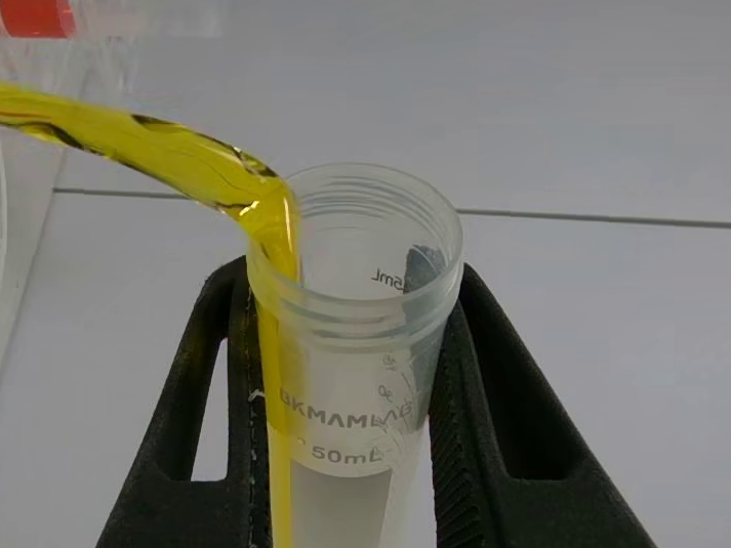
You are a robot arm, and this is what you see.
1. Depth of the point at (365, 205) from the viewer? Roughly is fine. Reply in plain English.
The range from the camera to the point at (365, 205) is 107 mm.
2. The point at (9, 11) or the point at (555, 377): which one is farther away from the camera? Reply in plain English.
Of the point at (9, 11) and the point at (555, 377), the more remote from the camera is the point at (555, 377).
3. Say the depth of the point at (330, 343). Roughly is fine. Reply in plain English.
The point at (330, 343) lies at roughly 86 mm from the camera.
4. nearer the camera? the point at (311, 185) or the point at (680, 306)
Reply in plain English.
Out of the point at (311, 185) and the point at (680, 306), closest to the camera is the point at (311, 185).
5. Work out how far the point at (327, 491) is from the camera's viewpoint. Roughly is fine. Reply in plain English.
From the viewpoint of this photo, the point at (327, 491) is 103 mm away.
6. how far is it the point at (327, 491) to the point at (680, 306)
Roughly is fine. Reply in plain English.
Measured in 3D, the distance from the point at (327, 491) to the point at (680, 306) is 373 mm.
